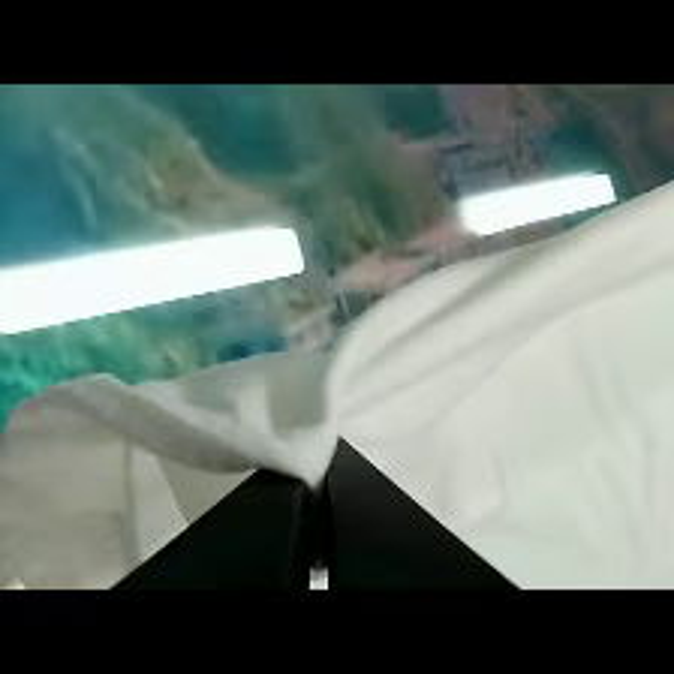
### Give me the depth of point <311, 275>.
30.6 centimeters

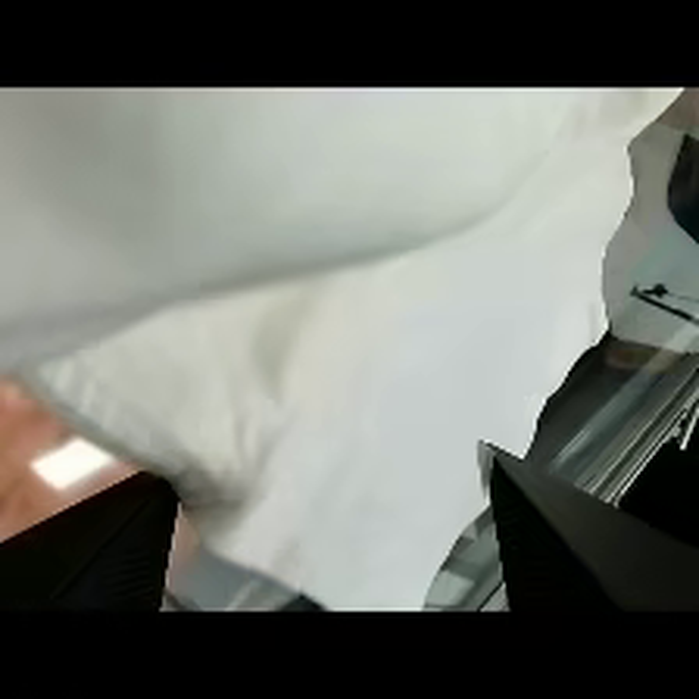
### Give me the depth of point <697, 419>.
61.9 centimeters

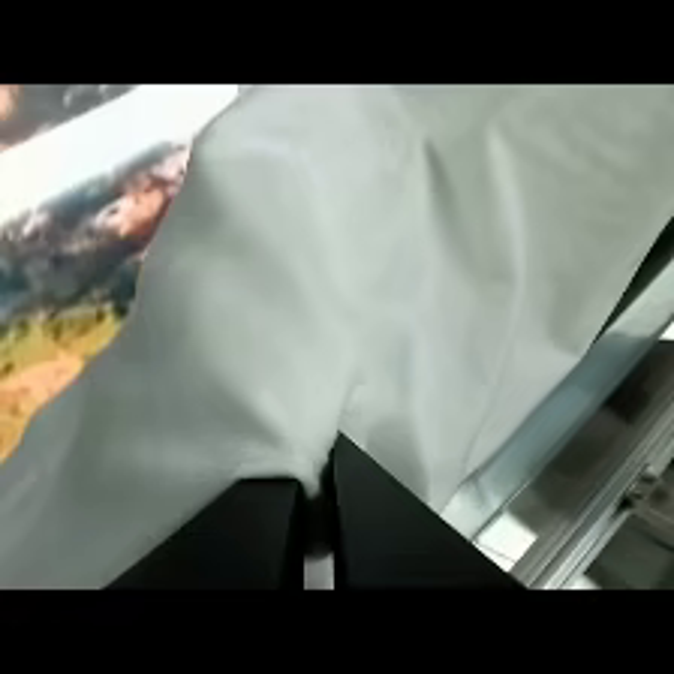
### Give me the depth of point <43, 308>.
37.5 centimeters

